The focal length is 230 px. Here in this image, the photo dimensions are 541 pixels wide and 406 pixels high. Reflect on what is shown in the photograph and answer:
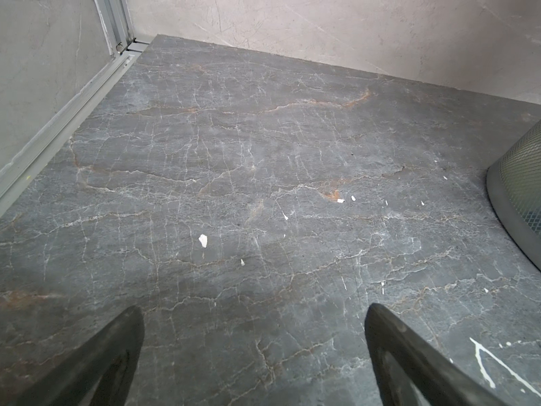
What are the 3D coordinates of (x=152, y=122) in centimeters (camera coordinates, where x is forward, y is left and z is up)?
(23.1, 12.6, 8.1)

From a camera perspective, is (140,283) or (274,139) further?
(274,139)

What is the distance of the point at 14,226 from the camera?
0.498 feet

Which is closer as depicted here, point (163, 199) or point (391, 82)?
point (163, 199)

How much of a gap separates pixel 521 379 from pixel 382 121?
25.1 cm

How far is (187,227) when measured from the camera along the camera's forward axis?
0.175m

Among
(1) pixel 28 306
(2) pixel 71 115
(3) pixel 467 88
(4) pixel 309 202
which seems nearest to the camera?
(1) pixel 28 306

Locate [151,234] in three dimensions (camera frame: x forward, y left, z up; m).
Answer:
(0.166, 0.090, -0.022)

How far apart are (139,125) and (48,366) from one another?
19.3cm

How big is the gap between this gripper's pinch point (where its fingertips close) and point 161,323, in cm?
7.7

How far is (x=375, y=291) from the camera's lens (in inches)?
6.92

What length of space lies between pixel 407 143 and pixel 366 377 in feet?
0.803

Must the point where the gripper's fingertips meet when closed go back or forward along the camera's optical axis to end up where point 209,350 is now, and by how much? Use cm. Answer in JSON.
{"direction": "forward", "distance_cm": 3.9}

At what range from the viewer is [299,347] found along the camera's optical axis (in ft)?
0.480

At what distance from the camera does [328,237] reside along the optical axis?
0.194 m

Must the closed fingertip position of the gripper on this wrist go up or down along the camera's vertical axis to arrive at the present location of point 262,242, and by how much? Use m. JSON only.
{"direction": "up", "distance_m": 0.019}

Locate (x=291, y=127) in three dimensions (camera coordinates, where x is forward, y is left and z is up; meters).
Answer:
(0.266, -0.024, 0.083)

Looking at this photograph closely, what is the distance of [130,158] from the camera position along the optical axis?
0.657ft

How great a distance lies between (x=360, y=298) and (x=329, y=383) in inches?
2.20

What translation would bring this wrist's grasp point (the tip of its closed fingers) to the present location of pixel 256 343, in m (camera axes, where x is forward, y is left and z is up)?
(0.046, 0.003, -0.034)

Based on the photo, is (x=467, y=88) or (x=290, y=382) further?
(x=467, y=88)

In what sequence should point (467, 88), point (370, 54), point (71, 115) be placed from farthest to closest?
point (467, 88)
point (370, 54)
point (71, 115)

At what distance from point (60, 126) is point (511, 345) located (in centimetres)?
43.8

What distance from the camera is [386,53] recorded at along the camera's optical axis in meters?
0.385

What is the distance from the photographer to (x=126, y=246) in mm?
158

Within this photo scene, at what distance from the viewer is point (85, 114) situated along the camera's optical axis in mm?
222

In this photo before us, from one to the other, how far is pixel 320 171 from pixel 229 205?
101mm
